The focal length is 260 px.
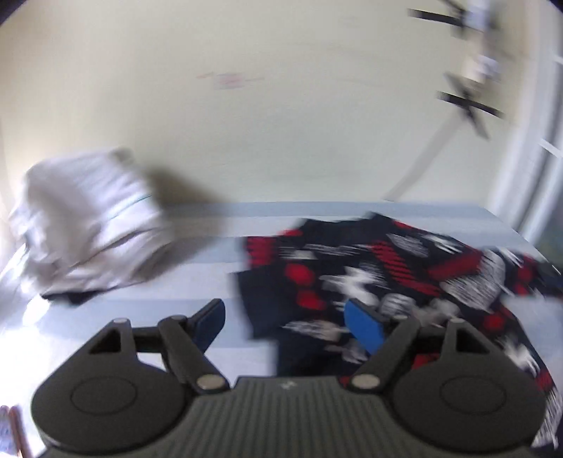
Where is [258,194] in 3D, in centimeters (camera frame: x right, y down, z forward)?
(-5.6, -8.9, 48.3)

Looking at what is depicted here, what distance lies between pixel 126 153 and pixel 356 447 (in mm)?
498

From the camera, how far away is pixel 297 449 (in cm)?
3.8

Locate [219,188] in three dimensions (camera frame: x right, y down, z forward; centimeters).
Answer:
(-12.6, -9.9, 46.2)

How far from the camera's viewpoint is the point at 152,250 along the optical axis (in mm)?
289

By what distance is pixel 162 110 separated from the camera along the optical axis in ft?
1.18

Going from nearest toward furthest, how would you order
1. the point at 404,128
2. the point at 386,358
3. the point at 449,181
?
the point at 386,358
the point at 404,128
the point at 449,181

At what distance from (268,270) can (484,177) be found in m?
0.65

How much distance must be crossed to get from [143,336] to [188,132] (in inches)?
15.54

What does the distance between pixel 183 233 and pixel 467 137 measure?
63.6 centimetres

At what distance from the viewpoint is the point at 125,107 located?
0.34 m

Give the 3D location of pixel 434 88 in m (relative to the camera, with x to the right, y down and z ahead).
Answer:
(0.297, -0.312, 0.405)

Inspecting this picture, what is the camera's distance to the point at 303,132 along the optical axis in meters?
0.43

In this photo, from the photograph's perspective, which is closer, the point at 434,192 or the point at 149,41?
the point at 149,41

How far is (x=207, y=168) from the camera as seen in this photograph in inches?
17.19

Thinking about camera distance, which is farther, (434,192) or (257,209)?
(434,192)

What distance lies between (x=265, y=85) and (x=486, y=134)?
547 millimetres

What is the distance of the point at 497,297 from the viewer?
278 mm

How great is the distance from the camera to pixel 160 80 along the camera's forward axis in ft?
1.07

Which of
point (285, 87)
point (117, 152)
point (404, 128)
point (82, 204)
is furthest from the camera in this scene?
point (404, 128)

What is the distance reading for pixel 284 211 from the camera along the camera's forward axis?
1.494ft

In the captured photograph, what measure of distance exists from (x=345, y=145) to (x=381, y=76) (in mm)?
153

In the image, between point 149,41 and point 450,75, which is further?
point 450,75
